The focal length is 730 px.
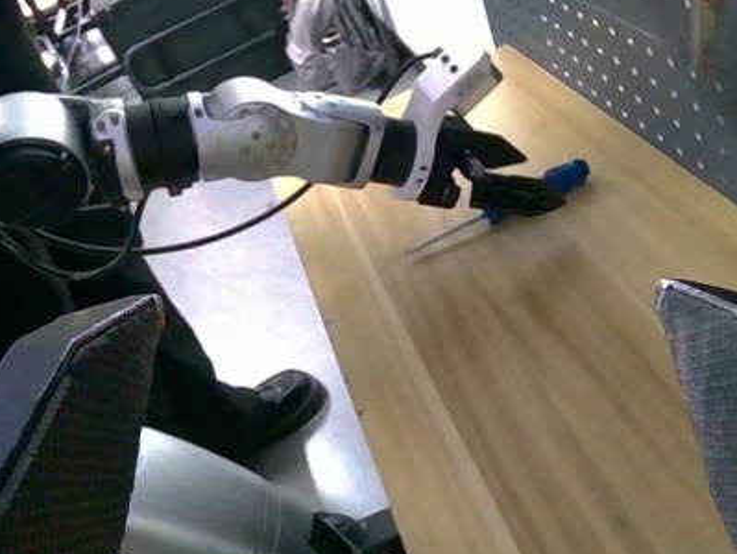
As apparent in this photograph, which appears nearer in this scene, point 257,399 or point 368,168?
point 368,168

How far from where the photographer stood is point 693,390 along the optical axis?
0.323 feet

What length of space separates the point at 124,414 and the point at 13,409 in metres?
0.020

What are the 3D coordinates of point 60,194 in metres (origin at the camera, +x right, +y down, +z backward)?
(-0.176, -0.047, -0.409)

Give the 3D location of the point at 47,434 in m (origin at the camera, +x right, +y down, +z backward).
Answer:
(-0.030, 0.015, -0.066)

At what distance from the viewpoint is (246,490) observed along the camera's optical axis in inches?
20.81

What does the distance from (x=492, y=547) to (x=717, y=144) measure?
29.5 centimetres

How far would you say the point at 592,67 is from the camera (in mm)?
602

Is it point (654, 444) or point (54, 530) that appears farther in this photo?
point (654, 444)

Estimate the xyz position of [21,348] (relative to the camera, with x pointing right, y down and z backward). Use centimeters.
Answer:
(-3.8, 0.8, -7.9)

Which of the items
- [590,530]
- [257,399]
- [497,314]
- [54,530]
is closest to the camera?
[54,530]

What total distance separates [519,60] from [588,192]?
24.2cm

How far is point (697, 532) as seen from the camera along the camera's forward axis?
336 mm

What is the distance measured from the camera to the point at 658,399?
1.290 feet

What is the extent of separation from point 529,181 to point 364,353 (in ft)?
0.571

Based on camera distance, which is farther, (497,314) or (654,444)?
(497,314)

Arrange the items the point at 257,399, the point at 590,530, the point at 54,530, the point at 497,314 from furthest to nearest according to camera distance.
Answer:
the point at 257,399, the point at 497,314, the point at 590,530, the point at 54,530

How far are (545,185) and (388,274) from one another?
0.132 meters

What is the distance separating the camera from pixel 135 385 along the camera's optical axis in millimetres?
93

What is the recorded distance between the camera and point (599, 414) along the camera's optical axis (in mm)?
400

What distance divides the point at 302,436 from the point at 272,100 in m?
0.965

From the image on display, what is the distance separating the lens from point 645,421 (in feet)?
1.268

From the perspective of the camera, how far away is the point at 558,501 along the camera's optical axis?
0.370 metres
